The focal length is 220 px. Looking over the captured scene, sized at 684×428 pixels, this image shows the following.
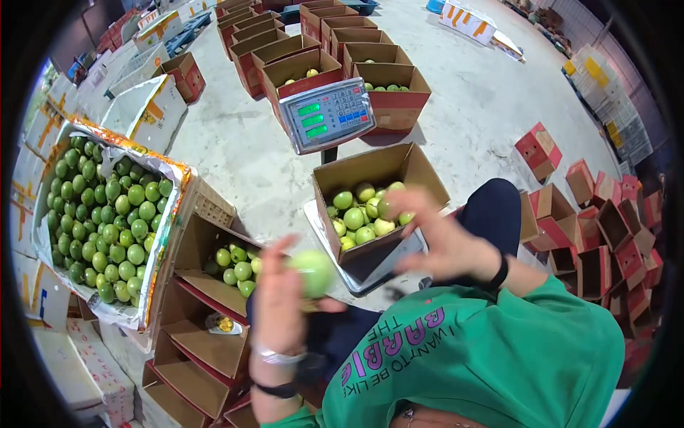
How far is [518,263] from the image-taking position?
0.233 metres

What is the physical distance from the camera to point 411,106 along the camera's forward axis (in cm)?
76.3

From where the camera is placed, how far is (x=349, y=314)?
40.6 centimetres

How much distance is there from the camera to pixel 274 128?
91.4 cm

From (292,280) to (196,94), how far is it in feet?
4.514

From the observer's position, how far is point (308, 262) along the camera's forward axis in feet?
0.779

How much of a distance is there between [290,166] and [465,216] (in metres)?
0.692

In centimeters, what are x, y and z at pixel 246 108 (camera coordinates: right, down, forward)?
(-50.8, -54.8, 94.9)

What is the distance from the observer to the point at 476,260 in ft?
0.759

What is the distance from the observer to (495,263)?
0.231 m

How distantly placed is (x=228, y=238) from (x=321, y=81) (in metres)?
0.664

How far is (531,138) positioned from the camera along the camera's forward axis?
2.939 ft

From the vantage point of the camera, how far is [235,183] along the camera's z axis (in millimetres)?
835

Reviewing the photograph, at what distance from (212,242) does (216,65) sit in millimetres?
1361

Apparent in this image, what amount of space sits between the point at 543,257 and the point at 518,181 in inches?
18.20

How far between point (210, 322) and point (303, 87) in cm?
91.6

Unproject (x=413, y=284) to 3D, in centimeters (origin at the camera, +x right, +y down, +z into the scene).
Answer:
(25.2, 25.5, 75.5)

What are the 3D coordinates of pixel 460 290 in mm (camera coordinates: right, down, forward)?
(209, 136, 342)
